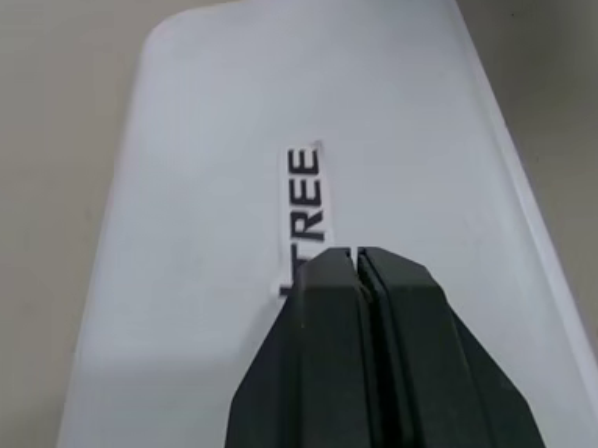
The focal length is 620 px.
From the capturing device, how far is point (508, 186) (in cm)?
11.5

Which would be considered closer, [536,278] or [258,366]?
[258,366]

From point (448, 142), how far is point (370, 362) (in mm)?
65

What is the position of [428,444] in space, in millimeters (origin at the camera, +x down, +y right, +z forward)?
(21, 12, 59)

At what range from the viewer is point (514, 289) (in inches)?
3.99

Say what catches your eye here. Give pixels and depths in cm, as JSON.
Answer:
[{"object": "dark lettering", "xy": [303, 197], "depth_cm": 11.9}]

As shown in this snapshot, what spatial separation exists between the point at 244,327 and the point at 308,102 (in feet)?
0.18

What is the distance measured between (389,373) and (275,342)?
1.4cm

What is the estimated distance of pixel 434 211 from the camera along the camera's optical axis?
11.2 cm

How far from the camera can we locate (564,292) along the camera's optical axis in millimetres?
103

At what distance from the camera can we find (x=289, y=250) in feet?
0.36

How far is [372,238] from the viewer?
11.0cm

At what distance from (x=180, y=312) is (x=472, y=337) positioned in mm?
56

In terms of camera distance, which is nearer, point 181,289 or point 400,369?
point 400,369

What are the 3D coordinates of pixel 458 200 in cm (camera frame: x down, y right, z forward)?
(-0.4, 2.9, 11.3)

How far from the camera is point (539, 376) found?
0.297ft

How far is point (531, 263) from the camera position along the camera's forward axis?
0.10m
